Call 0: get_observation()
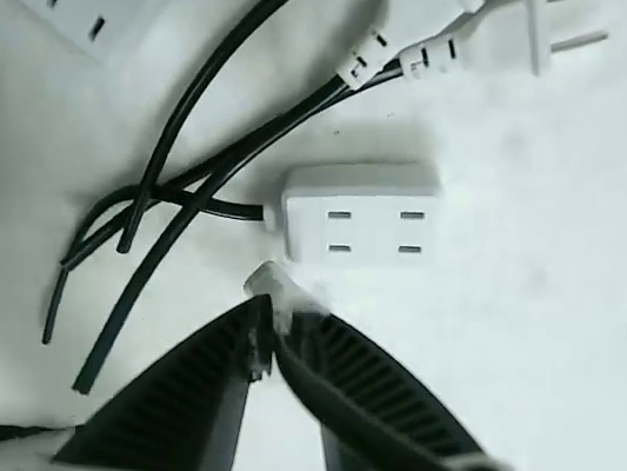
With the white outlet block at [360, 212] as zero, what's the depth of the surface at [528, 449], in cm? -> Approx. 7.9cm.
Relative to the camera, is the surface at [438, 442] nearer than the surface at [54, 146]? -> Yep.
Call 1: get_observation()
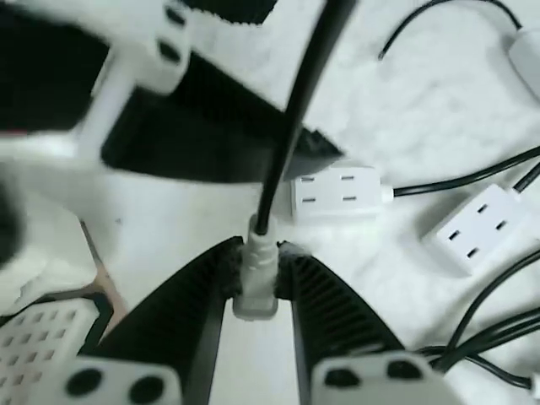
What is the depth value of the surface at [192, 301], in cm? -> Approx. 10.2cm.
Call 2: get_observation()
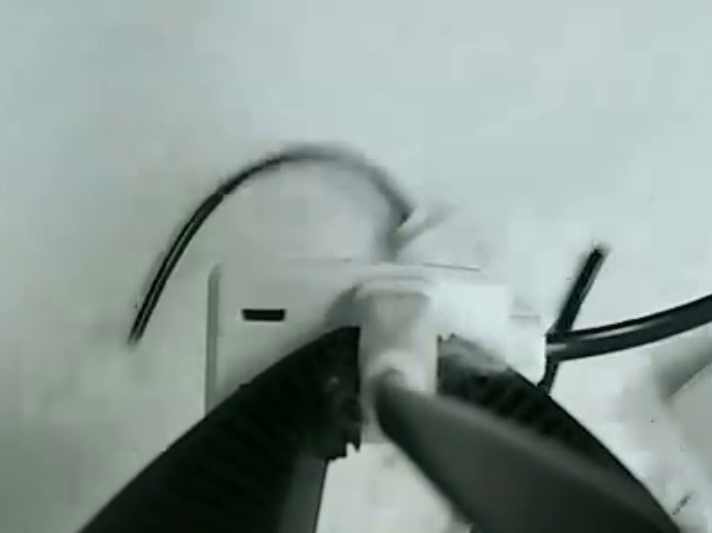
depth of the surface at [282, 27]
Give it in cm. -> Approx. 30.7cm.
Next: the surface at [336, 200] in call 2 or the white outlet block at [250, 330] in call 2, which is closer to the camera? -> The white outlet block at [250, 330] in call 2.
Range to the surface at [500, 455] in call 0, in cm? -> Approx. 24.4cm.
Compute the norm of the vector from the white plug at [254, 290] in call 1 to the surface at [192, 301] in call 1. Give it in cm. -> Approx. 2.7cm.
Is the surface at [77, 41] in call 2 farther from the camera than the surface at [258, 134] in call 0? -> Yep.
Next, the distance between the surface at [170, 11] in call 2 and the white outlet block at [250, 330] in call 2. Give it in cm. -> Approx. 21.0cm.
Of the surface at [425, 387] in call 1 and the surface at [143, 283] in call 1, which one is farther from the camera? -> The surface at [143, 283] in call 1.
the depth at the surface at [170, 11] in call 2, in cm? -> Approx. 30.9cm.
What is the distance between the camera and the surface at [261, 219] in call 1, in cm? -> Approx. 11.0cm.
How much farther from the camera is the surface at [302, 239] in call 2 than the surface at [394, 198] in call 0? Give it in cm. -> 11.4cm.
